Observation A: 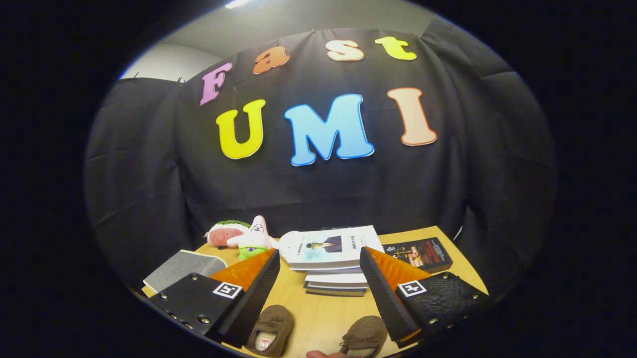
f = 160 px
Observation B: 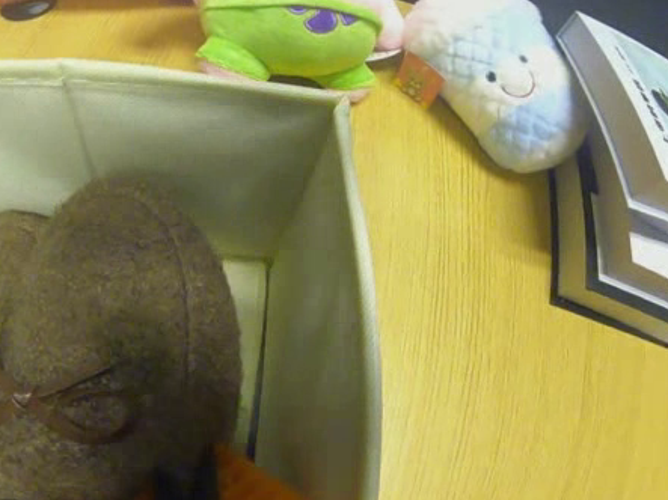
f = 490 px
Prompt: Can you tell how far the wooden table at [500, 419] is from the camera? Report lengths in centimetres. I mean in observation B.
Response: 30.5

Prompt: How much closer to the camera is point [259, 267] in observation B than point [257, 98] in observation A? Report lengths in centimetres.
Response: 36.9

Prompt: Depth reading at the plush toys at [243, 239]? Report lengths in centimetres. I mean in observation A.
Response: 56.2

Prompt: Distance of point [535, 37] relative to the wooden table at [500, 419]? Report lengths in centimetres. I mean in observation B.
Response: 32.0

